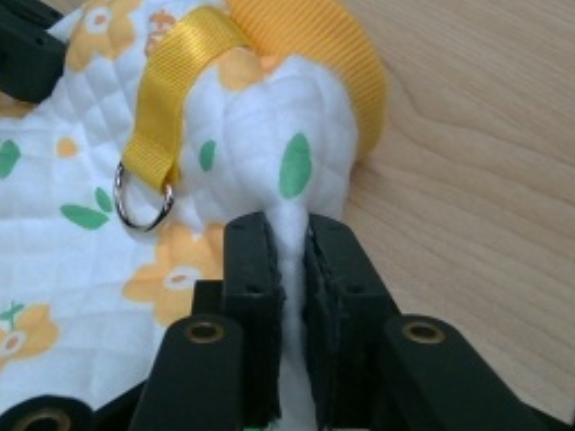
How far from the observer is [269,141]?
0.304 ft

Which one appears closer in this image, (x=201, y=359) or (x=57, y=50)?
(x=201, y=359)

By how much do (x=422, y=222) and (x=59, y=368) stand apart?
109mm

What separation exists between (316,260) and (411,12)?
14.9 centimetres

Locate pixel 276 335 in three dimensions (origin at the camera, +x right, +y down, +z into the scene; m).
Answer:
(-0.002, 0.019, 0.076)

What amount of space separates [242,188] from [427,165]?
0.09m

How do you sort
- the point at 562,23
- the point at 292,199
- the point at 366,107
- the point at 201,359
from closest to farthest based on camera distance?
the point at 201,359 < the point at 292,199 < the point at 366,107 < the point at 562,23

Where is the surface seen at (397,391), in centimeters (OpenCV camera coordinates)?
(1.4, 2.3, 6.4)

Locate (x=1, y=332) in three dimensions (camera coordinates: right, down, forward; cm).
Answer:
(-6.3, 2.6, 10.1)

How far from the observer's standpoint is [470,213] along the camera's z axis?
0.15m

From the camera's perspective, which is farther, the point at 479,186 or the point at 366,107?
the point at 479,186

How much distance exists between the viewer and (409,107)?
0.574 feet

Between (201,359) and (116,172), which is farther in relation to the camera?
(116,172)

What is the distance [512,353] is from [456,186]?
0.05 metres

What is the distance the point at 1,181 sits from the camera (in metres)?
0.12

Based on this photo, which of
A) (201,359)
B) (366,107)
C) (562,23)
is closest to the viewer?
(201,359)

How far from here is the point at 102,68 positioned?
0.12 metres

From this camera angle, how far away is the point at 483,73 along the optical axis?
180mm

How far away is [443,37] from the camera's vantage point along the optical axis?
19.0cm

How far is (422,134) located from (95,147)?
0.344 ft

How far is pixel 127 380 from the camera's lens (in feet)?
0.27

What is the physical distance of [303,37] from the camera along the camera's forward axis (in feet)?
0.34

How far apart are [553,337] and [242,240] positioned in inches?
3.70
